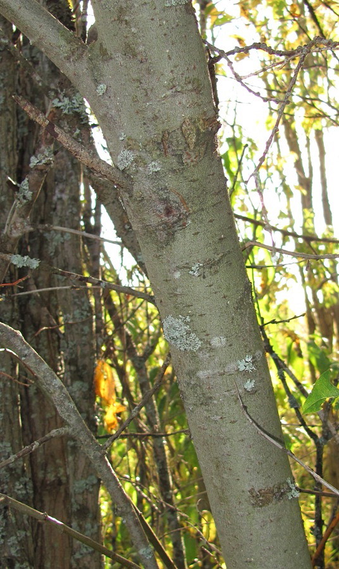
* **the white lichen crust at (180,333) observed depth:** 73.3 centimeters
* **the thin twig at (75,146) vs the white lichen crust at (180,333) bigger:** The thin twig
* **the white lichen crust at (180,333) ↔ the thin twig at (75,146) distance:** 19.3 centimeters
